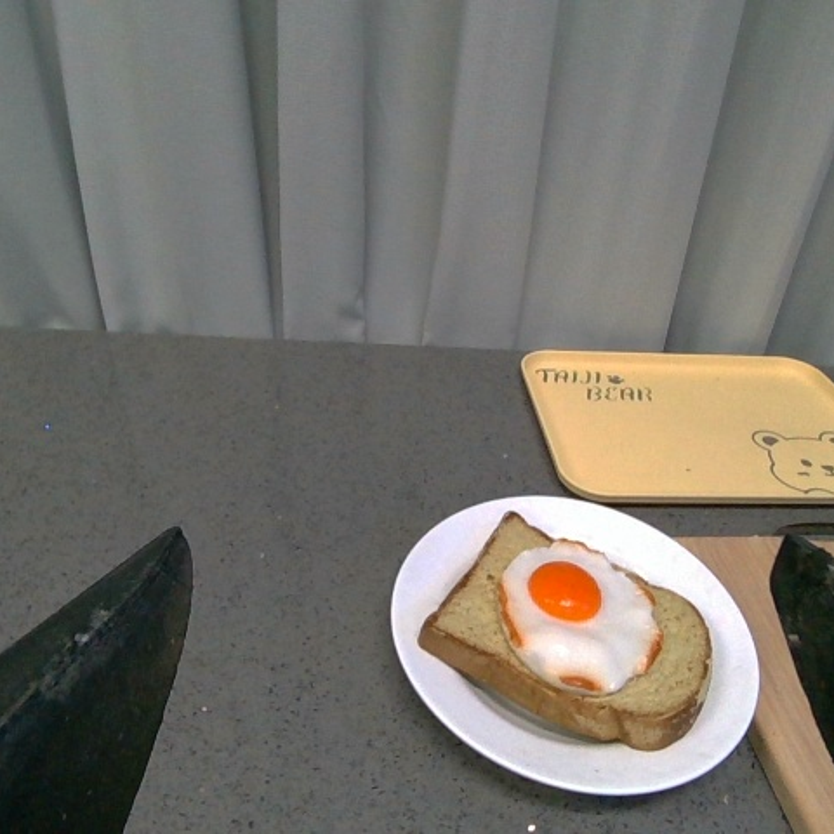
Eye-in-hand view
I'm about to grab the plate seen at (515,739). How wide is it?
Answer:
19.9 cm
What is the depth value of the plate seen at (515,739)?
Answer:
33.5 cm
